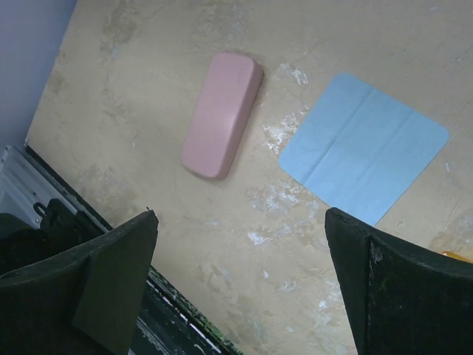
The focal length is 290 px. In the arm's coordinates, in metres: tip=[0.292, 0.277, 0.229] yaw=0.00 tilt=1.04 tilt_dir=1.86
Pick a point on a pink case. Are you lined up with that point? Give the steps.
Pink case: pixel (233, 78)
Where the gripper would land if it went straight down: (322, 207)
Offset right in the image ≈ -0.099 m
Offset up in the image ≈ 0.165 m
Image right, in the arm's axes = (cos(yaw), sin(yaw)) = (cos(0.00), sin(0.00)) = (1.000, 0.000)
Image up, in the arm's axes = (-sin(yaw), cos(yaw)) = (0.000, 1.000)
Move = offset right · image right + offset up · image up = -0.099 · (1.000, 0.000) + 0.165 · (0.000, 1.000) = (-0.099, 0.165) m
Target = tip + move = (0.292, 0.277) + (-0.099, 0.165) = (0.193, 0.442) m
Distance to move = √((-0.099)² + 0.165²) = 0.192 m
Lined up (within 0.02 m)? 0.192 ≥ 0.02, so no
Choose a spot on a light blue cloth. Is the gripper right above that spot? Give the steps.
Light blue cloth: pixel (362, 146)
Where the gripper would land if it went straight down: (322, 207)
Offset right in the image ≈ 0.047 m
Offset up in the image ≈ 0.069 m
Image right, in the arm's axes = (cos(yaw), sin(yaw)) = (cos(0.00), sin(0.00)) = (1.000, 0.000)
Image up, in the arm's axes = (-sin(yaw), cos(yaw)) = (0.000, 1.000)
Move = offset right · image right + offset up · image up = 0.047 · (1.000, 0.000) + 0.069 · (0.000, 1.000) = (0.047, 0.069) m
Target = tip + move = (0.292, 0.277) + (0.047, 0.069) = (0.339, 0.346) m
Distance to move = √(0.047² + 0.069²) = 0.083 m
Lined up (within 0.02 m)? 0.083 ≥ 0.02, so no
